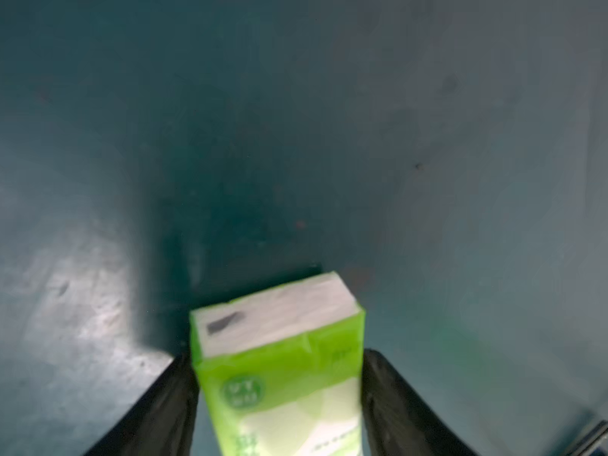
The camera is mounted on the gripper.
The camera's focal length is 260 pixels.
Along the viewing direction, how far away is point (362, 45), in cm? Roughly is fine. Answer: Depth: 8 cm.
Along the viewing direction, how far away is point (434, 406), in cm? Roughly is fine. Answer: Depth: 16 cm.
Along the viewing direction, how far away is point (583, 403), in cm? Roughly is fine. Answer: Depth: 25 cm.
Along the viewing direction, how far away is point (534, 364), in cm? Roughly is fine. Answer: Depth: 19 cm.
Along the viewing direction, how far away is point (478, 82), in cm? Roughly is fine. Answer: Depth: 10 cm.
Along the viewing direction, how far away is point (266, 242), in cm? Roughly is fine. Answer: Depth: 9 cm.
